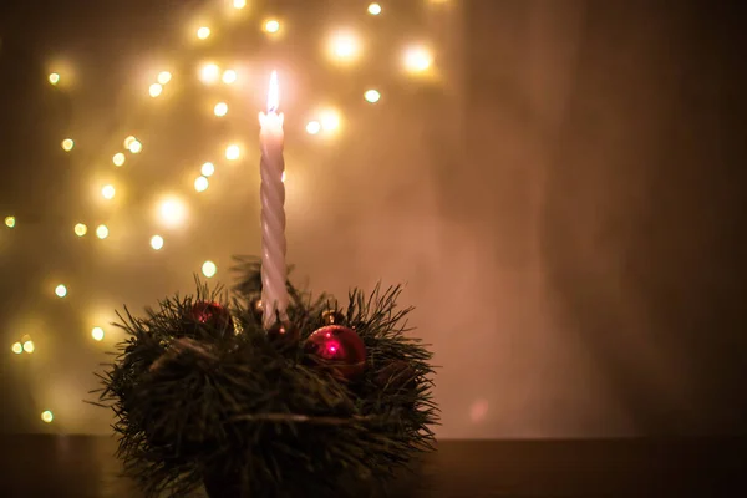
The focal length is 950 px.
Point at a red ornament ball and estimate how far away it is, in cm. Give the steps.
Position in the image: (338, 350)
Edge pixels: (310, 335), (365, 365)
Span in the image = √((365 − 310)² + (365 − 335)²) = 63 px
Real span ≈ 4.4 cm
Depth = focal length × real span / span in the image = 950 × 4.4 / 63 = 66.3 cm
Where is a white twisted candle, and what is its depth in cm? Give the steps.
Position in the image: (272, 212)
Edge pixels: (272, 324), (274, 72)
Span in the image = √((274 − 272)² + (324 − 72)²) = 252 px
Real span ≈ 18.6 cm
Depth = focal length × real span / span in the image = 950 × 18.6 / 252 = 70.1 cm
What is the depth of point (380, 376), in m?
0.696
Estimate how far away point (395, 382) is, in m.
0.696
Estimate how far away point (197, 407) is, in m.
0.608
